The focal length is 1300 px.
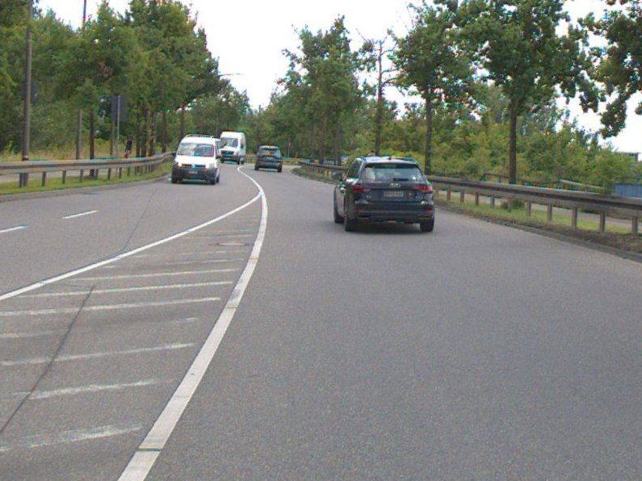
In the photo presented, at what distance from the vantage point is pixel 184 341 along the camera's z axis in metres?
11.1

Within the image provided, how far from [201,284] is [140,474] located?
9.11 m

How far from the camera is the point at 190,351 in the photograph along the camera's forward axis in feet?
34.5

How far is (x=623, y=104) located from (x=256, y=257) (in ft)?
28.5

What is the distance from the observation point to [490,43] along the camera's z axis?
3406 cm

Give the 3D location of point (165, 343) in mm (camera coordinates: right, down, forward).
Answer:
(-1295, 811, 11014)

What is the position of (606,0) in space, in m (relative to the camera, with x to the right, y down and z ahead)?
(5.29, -4.23, 23.70)

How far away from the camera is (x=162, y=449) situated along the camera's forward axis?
703 centimetres

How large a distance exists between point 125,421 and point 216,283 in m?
7.91

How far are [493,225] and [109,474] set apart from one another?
22.9 meters

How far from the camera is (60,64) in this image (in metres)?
45.8

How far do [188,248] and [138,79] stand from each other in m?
27.3

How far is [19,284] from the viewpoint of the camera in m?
15.4

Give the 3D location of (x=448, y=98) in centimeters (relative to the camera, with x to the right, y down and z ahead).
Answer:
(475, -502, 4806)

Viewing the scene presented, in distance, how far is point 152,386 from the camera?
29.3ft

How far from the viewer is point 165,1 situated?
6938cm

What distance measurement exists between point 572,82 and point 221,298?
24072 millimetres

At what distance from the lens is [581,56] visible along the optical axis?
35.3 m
